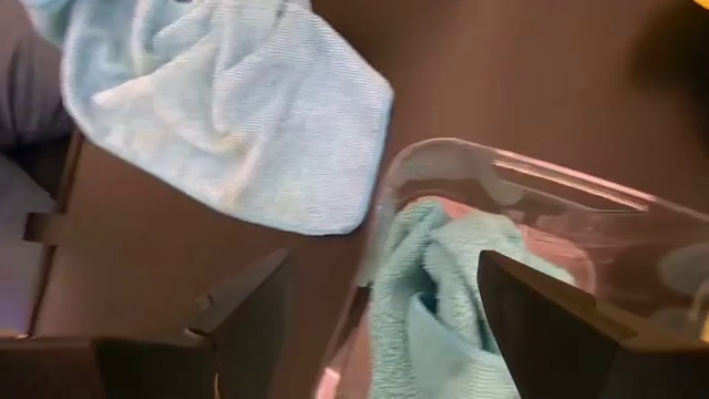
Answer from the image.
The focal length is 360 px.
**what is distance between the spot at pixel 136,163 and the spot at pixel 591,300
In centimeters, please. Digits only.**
32.0

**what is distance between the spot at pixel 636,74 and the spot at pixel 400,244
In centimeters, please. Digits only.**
22.3

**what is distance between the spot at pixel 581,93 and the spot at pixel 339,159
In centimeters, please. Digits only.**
18.9

